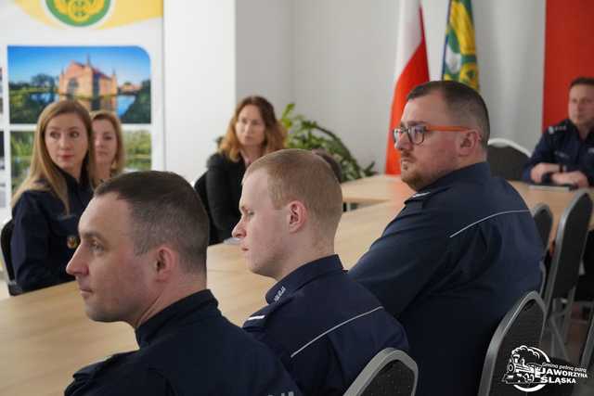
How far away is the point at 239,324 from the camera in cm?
232

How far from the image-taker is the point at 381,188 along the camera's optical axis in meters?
5.51

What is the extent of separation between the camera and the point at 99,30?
18.3ft

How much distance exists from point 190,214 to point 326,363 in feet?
1.33

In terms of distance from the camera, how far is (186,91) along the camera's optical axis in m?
7.26

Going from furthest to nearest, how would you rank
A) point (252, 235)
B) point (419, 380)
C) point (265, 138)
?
point (265, 138) → point (419, 380) → point (252, 235)

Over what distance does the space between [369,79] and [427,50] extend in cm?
59

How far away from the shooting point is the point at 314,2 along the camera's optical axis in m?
7.76

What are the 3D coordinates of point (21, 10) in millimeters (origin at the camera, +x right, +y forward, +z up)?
(-1751, 5445, 1193)

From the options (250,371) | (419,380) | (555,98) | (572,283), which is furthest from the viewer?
(555,98)

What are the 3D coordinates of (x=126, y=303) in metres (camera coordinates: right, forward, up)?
(-0.27, 1.37, -0.17)

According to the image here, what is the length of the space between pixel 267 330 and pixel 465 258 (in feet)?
2.48

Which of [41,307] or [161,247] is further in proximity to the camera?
[41,307]

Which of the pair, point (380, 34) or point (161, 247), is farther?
point (380, 34)

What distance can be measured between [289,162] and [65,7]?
4208 millimetres

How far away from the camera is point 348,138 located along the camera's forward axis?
7797 millimetres

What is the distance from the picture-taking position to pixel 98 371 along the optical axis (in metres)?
1.29

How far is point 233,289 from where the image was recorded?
2.77 metres

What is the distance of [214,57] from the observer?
7102mm

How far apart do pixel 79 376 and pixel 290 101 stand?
670 cm

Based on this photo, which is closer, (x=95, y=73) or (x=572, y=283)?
(x=572, y=283)

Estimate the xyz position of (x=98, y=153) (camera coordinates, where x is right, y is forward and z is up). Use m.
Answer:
(-0.97, 4.18, 0.22)

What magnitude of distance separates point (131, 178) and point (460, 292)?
106cm
